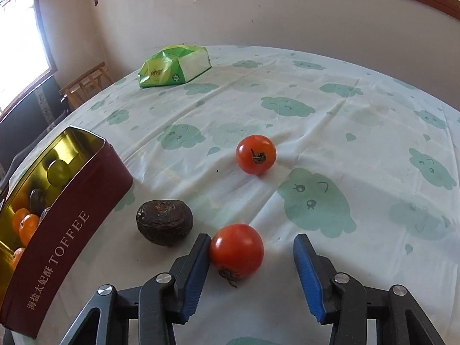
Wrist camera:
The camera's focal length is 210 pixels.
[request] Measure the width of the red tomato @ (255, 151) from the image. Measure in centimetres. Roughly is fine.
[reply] 3 cm
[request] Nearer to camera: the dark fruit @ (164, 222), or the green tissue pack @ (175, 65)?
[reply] the dark fruit
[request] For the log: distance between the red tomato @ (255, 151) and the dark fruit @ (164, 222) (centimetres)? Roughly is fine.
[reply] 8 cm
